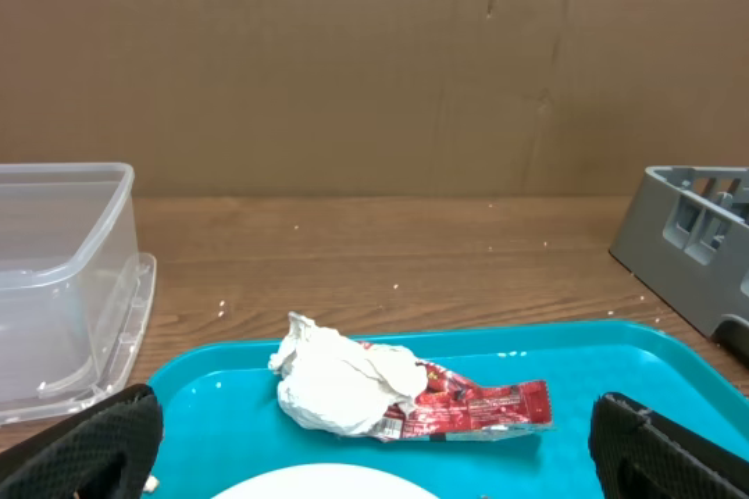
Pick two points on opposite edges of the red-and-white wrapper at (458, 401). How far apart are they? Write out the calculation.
Actual span ≈ 4.1 cm
Endpoints: (458, 375), (459, 439)
Span in the image = √((459 − 458)² + (439 − 375)²) = 64 px
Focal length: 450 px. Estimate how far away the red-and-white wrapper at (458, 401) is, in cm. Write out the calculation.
Distance = focal length × actual span / span in the image = 450 × 4.1 / 64 = 28.8 cm
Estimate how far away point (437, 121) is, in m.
0.589
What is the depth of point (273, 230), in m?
0.521
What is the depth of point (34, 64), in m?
0.491
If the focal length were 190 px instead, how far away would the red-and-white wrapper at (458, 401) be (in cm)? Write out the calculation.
Distance = focal length × actual span / span in the image = 190 × 4.1 / 64 = 12.2 cm
